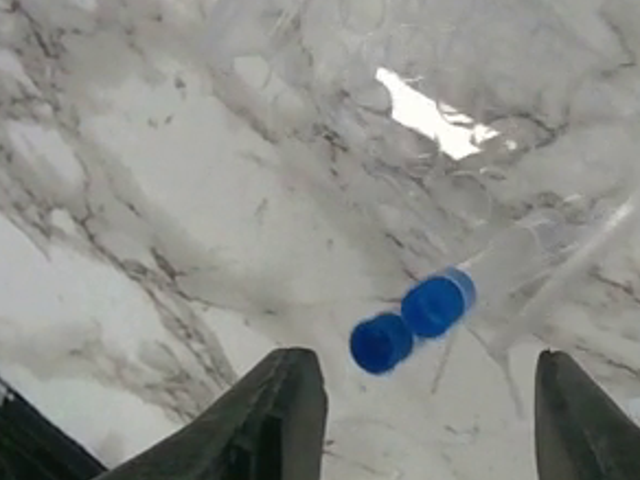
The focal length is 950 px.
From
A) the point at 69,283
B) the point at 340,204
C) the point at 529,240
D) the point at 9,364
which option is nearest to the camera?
the point at 529,240

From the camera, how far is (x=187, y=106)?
34.9cm

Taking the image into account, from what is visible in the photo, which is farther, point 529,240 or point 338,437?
point 338,437

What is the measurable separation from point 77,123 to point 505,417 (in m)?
0.198

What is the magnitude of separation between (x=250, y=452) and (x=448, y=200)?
0.205 m

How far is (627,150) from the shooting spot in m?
0.263

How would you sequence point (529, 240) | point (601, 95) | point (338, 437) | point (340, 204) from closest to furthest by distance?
point (601, 95), point (529, 240), point (340, 204), point (338, 437)

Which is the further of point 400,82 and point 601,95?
point 400,82

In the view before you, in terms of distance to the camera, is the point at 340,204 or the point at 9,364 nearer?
the point at 340,204

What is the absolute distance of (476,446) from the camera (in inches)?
12.26

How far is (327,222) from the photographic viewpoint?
32.5cm

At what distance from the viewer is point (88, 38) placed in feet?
1.205

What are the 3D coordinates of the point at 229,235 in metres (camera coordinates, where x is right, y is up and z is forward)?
(-0.031, 0.002, 0.350)

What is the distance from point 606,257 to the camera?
27.3 centimetres

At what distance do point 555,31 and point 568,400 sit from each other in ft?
0.579

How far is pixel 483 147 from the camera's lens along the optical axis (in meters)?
0.287

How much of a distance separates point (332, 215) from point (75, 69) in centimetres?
12.1

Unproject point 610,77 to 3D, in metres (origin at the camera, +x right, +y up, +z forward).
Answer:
(0.082, 0.046, 0.261)

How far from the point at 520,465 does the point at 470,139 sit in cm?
10.7

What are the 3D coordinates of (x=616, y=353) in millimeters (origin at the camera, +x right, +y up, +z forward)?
(90, -34, 277)

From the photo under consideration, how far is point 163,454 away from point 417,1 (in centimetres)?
21.3

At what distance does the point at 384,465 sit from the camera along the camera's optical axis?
13.15 inches

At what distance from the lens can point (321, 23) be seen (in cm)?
30.9
